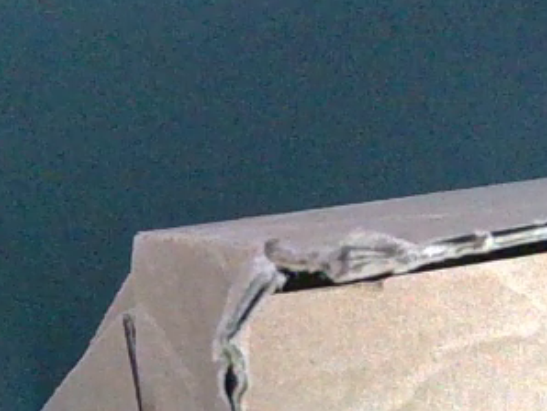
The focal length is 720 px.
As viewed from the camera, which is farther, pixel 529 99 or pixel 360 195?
pixel 529 99

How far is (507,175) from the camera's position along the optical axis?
0.387m

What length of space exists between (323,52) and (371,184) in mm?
72

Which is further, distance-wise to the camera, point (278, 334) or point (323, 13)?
point (323, 13)

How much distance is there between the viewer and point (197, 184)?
1.041ft

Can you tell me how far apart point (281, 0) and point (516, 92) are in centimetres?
14.0

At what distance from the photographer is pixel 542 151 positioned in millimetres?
403

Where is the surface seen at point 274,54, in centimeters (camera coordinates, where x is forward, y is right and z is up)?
(35.9, 0.0, 7.2)

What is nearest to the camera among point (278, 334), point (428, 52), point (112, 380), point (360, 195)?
point (278, 334)

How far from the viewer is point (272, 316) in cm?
10.9

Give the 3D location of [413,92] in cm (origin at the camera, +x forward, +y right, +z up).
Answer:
(38.4, 7.1, 5.6)

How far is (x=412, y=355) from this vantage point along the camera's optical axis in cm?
11.5

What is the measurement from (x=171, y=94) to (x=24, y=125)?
67mm

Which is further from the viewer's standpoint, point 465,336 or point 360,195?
point 360,195

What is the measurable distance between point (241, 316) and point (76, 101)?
25.0cm

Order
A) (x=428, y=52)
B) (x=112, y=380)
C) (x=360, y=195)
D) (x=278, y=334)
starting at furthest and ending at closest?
(x=428, y=52), (x=360, y=195), (x=112, y=380), (x=278, y=334)

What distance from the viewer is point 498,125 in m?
0.398

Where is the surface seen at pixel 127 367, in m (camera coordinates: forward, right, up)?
(0.124, -0.026, -0.029)

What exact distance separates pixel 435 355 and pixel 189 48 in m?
0.253

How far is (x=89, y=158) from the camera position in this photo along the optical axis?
0.302 metres

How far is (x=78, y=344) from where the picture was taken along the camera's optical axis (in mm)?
271

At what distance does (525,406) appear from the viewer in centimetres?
11.9
